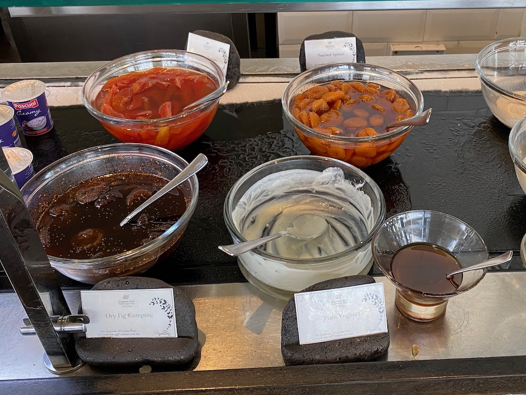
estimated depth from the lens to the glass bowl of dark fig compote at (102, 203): 96.4 centimeters
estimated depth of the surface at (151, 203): 96.1 centimeters
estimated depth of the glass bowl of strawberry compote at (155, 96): 110.5 centimeters
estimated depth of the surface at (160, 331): 86.4 centimeters
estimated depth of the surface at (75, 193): 98.2 centimeters
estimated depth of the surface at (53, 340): 83.2 centimeters
